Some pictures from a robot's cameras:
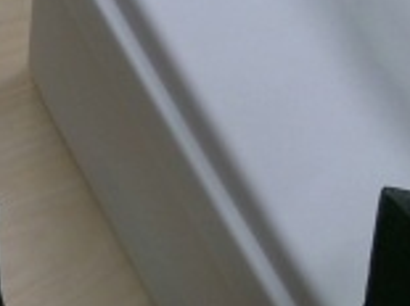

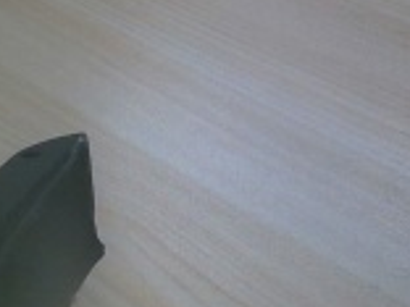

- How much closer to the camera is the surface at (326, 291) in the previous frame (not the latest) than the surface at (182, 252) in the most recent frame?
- 2.5 centimeters
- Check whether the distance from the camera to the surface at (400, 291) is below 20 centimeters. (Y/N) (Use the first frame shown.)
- Y
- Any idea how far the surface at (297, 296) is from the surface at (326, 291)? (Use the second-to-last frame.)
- 0.8 centimeters
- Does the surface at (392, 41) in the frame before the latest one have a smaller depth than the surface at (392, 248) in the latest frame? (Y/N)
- N
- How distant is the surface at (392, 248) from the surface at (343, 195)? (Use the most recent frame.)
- 2.1 centimeters
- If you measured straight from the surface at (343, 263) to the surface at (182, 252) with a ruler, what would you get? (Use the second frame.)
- 4.7 centimeters
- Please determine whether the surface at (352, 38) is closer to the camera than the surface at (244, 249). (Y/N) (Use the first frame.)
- N
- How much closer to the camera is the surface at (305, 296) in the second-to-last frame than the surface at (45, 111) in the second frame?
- 5.9 centimeters
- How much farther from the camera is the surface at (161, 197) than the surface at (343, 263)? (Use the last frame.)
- 2.4 centimeters
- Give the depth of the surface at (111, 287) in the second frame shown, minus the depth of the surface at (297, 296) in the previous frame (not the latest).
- 2.5 centimeters
